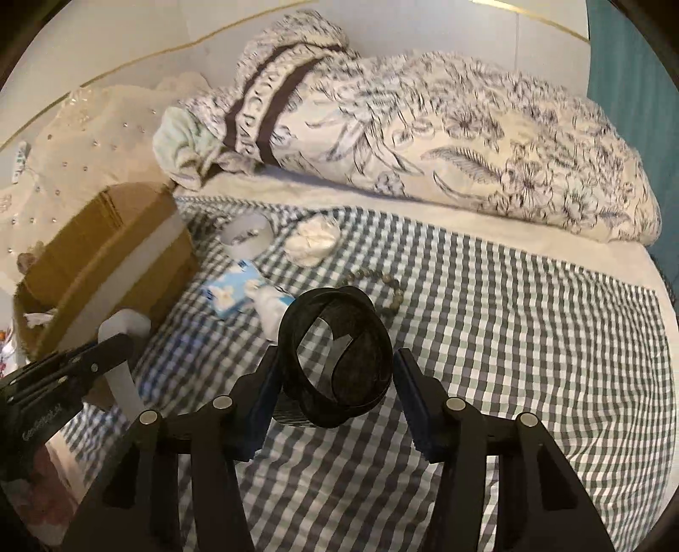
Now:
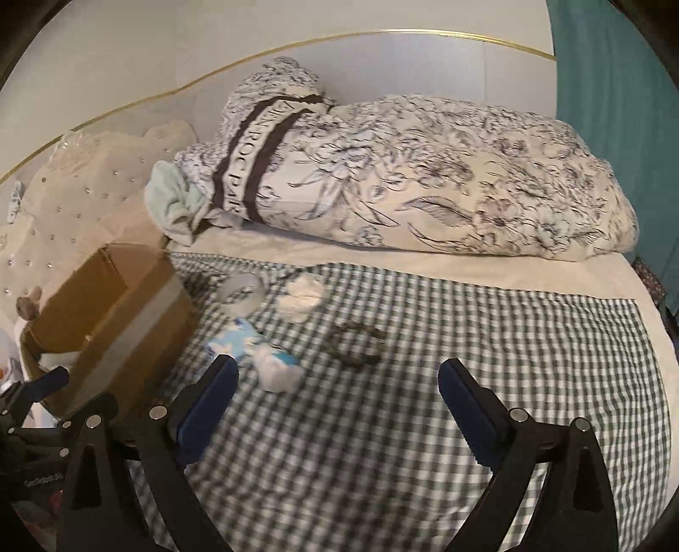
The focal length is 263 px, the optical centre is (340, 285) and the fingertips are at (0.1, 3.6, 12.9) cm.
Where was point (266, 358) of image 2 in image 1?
[269, 302]
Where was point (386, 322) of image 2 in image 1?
[405, 273]
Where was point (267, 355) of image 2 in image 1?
[270, 299]
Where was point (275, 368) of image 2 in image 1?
[278, 314]
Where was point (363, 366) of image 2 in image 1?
[378, 318]
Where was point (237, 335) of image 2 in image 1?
[239, 277]
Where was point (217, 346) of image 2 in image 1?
[218, 289]
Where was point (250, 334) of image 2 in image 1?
[253, 276]
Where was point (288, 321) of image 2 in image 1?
[297, 264]
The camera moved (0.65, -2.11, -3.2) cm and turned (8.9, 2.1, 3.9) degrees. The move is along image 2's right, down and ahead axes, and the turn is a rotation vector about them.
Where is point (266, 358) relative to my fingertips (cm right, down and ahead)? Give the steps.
In image 1: (269, 302)
Lens distortion: small
Corrected for the turn = (269, 302) rotated by (-8.9, -2.1, -3.9) degrees = (259, 350)
Disparity in y = 350 − 358 = -8 px, too small to triangulate
Depth ≈ 27.8 cm
Right of the camera ≈ -8.3 cm
Down from the camera ≈ 8.2 cm
Offset = (right, down, depth) − fingertips = (-8.3, 8.2, 27.8) − (0.1, 3.6, 12.9) = (-8.4, 4.6, 14.9) cm
Between the fingers? no
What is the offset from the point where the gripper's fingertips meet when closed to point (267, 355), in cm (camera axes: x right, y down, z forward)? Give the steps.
In image 1: (270, 299)
Lens distortion: small
Corrected for the turn = (270, 299) rotated by (-8.9, -2.1, -3.9) degrees = (260, 346)
Disparity in y = 346 − 355 = -9 px, too small to triangulate
Depth ≈ 28.0 cm
Right of the camera ≈ -8.2 cm
Down from the camera ≈ 7.9 cm
Offset = (right, down, depth) − fingertips = (-8.2, 7.9, 28.0) − (0.1, 3.6, 12.9) = (-8.3, 4.3, 15.1) cm
Between the fingers? no
